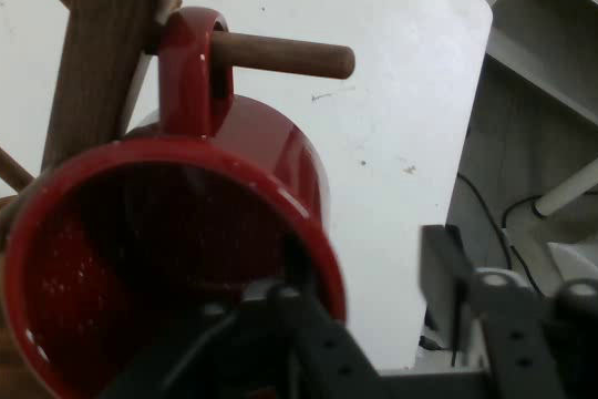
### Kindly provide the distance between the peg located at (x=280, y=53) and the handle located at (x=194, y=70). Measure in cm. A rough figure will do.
I'd say 3 cm.

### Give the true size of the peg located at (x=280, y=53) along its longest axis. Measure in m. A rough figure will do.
Best guess, 0.04 m.

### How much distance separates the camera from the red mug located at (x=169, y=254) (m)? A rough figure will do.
Maybe 0.25 m.

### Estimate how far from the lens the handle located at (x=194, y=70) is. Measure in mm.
About 183 mm.

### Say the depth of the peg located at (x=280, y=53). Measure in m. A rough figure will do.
0.19 m.

